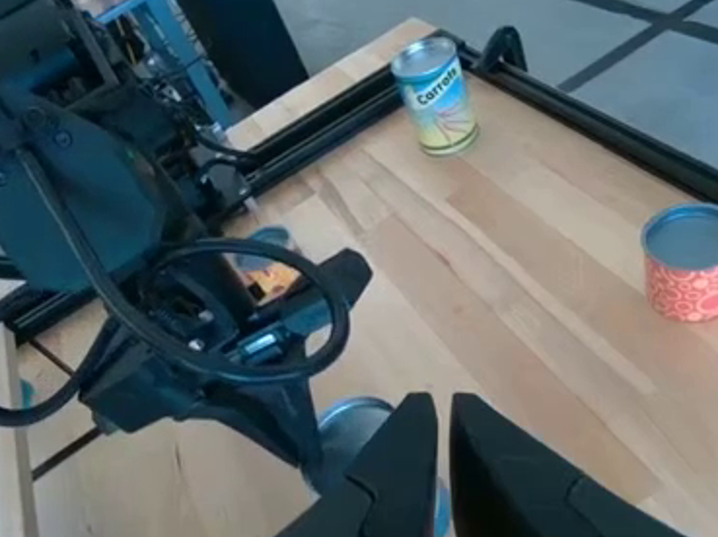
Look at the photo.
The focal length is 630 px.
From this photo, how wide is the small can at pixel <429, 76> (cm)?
approx. 6.3 cm
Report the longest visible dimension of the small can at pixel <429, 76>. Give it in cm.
approx. 11.8 cm
